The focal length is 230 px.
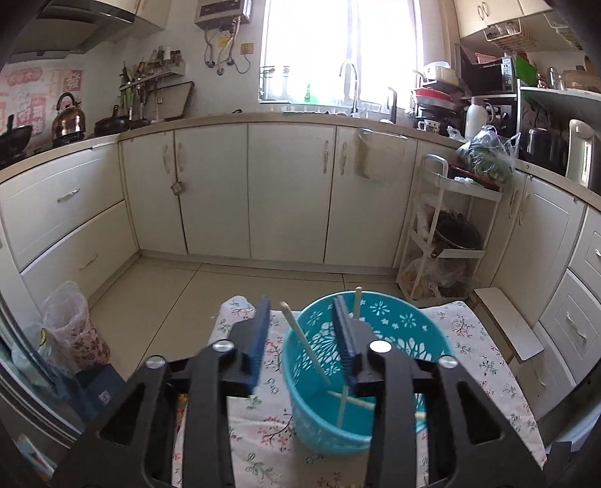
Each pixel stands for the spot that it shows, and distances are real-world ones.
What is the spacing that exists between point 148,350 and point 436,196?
4.176 ft

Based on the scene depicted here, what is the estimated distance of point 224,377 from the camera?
0.067m

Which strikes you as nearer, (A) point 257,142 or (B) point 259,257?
(A) point 257,142

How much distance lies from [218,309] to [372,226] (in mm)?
805

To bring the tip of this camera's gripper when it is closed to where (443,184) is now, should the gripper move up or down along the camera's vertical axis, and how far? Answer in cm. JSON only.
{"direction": "up", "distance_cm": 24.8}

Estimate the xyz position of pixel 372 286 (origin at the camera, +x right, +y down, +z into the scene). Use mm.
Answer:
(375, 218, 1134)

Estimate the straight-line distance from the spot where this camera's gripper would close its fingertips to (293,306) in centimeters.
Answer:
90.8

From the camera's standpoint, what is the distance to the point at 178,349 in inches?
28.98

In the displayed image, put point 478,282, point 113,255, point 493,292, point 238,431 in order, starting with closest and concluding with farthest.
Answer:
point 238,431 < point 493,292 < point 478,282 < point 113,255

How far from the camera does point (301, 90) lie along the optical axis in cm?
127.1

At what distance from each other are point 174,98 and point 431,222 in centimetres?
167.6

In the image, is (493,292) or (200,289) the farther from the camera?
(200,289)

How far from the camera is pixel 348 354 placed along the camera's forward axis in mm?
79

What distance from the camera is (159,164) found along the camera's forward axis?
3.099 ft

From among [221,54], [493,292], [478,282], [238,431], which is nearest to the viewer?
[238,431]

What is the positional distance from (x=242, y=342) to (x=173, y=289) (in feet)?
3.749

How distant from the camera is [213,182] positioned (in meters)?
0.995

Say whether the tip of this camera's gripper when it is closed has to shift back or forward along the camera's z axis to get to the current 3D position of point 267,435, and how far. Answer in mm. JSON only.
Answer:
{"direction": "forward", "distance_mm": 65}

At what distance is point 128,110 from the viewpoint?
1.079 meters

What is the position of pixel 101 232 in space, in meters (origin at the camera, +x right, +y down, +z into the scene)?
(-1.006, -0.060, 0.853)

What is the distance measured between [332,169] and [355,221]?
26.9 cm

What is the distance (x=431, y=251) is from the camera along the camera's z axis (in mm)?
800

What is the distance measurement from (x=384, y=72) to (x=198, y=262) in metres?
1.717

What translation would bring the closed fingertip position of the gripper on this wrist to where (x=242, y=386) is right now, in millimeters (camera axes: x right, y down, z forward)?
(-19, 13, -65)

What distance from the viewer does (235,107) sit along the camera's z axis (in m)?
1.285

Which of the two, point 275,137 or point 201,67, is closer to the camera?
point 275,137

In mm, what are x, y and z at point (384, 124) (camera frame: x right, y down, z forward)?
(357, -503, 836)
